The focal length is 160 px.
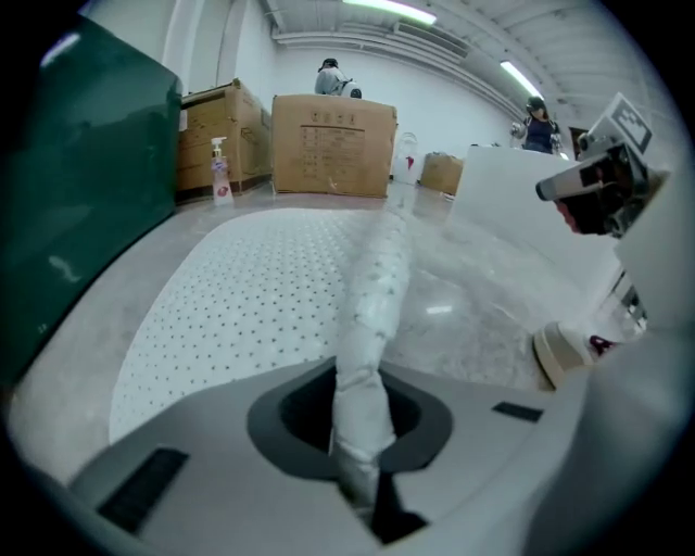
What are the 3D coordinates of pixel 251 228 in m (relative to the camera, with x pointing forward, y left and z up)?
(0.328, 0.210, 0.115)

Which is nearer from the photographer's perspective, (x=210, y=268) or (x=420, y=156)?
(x=210, y=268)

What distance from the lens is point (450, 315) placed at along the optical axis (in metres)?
0.188

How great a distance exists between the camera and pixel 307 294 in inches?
7.30

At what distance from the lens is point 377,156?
63.7cm

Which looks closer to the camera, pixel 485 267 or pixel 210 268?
pixel 210 268

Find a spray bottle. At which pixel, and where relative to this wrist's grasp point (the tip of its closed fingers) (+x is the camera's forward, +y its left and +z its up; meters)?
(222, 171), offset (0.331, 0.453, 0.447)

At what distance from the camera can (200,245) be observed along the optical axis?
254 mm

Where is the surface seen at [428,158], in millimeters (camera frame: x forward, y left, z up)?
(2465, -1556, 2297)

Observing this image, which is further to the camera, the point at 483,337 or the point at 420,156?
the point at 420,156

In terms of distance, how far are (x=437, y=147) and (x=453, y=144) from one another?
38.8 centimetres

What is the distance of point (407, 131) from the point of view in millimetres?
2228

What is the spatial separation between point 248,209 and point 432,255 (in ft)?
1.804

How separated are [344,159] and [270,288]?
0.712 m

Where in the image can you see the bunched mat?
[364,327]

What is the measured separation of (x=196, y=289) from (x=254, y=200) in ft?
1.764

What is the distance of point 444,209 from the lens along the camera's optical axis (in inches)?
32.00

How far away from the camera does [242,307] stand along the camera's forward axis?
157 millimetres

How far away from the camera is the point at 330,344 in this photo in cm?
14.0
